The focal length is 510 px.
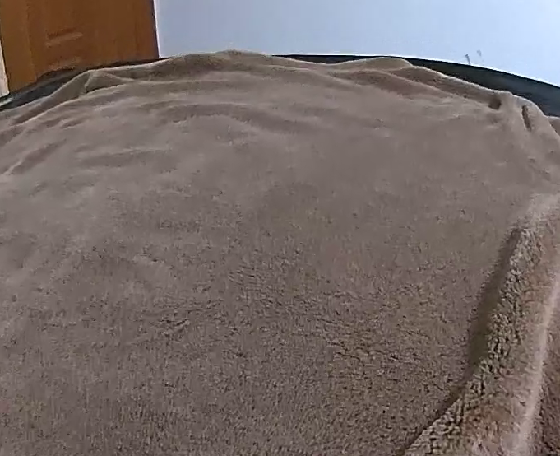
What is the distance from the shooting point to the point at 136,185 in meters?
0.275

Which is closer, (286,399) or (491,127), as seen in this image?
(286,399)

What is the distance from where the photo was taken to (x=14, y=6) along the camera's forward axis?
1.327 metres

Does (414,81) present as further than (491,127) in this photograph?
Yes

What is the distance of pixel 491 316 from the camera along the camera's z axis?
0.150 meters

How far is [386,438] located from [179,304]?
0.090 metres

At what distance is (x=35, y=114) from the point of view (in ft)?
1.566

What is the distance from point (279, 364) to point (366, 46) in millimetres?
1809

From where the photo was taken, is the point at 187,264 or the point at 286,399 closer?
the point at 286,399

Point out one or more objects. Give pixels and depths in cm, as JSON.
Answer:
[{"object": "fuzzy brown fleece garment", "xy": [230, 304], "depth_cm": 17.5}]

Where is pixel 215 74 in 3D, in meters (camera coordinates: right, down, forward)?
(-0.070, -0.166, 0.525)

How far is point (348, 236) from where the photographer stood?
207 millimetres

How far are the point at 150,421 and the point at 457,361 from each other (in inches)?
3.52

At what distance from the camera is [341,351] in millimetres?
148

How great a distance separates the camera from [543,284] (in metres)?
0.150

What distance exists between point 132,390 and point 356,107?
0.956 ft

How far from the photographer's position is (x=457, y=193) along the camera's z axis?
0.779ft

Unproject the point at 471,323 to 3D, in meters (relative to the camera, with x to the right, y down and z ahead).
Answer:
(0.061, 0.029, 0.151)
